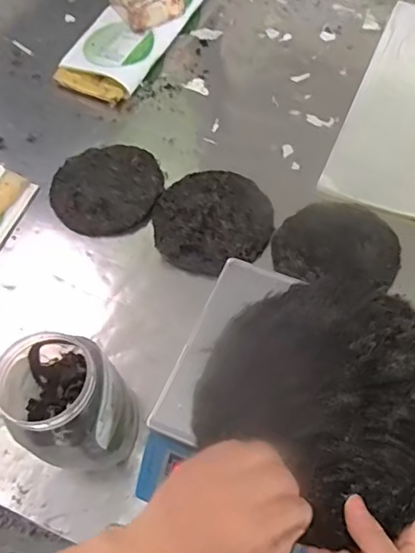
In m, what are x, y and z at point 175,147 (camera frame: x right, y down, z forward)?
(-0.058, -0.240, 1.028)

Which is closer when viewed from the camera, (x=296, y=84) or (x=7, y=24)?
(x=296, y=84)

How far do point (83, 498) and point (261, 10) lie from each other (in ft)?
3.42

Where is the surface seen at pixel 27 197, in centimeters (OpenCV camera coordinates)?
(-31.6, -13.7, 97.9)

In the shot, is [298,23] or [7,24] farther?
[7,24]

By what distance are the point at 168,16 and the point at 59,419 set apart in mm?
879

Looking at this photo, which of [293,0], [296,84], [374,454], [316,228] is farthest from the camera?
[293,0]

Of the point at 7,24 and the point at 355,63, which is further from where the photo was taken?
the point at 7,24

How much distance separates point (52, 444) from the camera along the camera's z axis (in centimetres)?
62.8

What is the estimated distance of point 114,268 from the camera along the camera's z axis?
918mm

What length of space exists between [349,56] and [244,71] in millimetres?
216

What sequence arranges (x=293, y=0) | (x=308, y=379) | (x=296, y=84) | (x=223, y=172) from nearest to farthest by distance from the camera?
(x=308, y=379)
(x=223, y=172)
(x=296, y=84)
(x=293, y=0)

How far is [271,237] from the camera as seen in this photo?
0.89 metres

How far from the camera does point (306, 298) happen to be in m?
0.43

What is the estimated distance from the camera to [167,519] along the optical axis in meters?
0.33

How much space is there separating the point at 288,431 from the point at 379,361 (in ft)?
0.28

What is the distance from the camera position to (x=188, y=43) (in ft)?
3.86

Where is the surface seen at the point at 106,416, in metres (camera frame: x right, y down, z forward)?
(-0.117, 0.164, 0.624)

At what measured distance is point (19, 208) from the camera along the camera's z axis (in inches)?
38.25

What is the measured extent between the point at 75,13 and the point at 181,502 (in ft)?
3.93

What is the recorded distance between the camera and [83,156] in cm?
101.9

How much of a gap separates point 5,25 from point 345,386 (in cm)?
123.9

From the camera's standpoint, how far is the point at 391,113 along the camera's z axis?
37.94 inches
